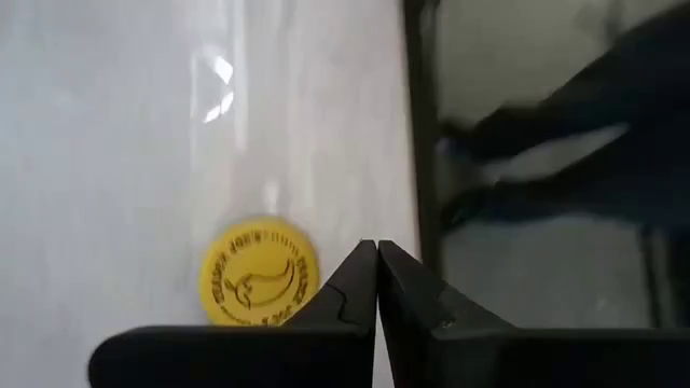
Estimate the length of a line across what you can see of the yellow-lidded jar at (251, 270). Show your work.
True size ≈ 4.7 cm
Opposite edges: (201, 270), (318, 270)
Size in pixels = 318 − 201 = 117 px
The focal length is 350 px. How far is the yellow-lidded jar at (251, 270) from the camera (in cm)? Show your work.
Depth = focal length × true size / size in pixels = 350 × 4.7 / 117 = 14.1 cm
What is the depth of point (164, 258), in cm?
23.1
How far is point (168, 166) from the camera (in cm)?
23.7
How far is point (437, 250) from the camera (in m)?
0.29
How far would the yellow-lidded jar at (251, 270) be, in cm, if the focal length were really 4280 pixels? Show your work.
Depth = focal length × true size / size in pixels = 4280 × 4.7 / 117 = 171.9 cm
